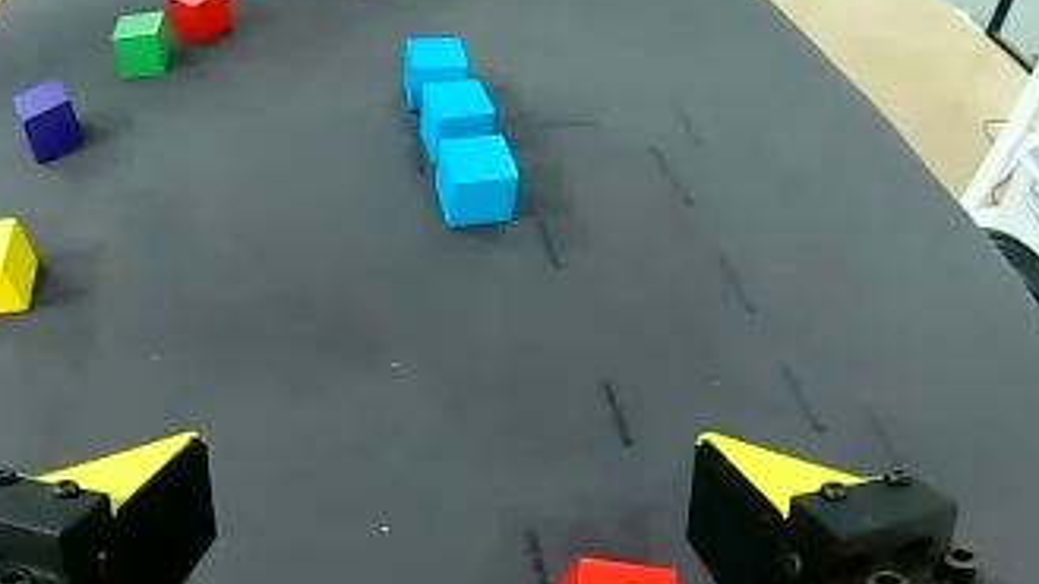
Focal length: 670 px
If you edit the photo so the purple cube at (52, 124) and the blue cube at (472, 168) trade places, would the purple cube at (52, 124) then be on the left or right of the blue cube at (472, 168)?
(A) right
(B) left
Answer: (A)
Which direction, as seen by the camera, would carry the blue cube at (472, 168) away from the green cube at (143, 42) rather than toward it: right or left?
(A) left
(B) right
Answer: (B)
Is a left pan the correct fix for the purple cube at (52, 124) being off-centre?
(A) no
(B) yes
Answer: (B)
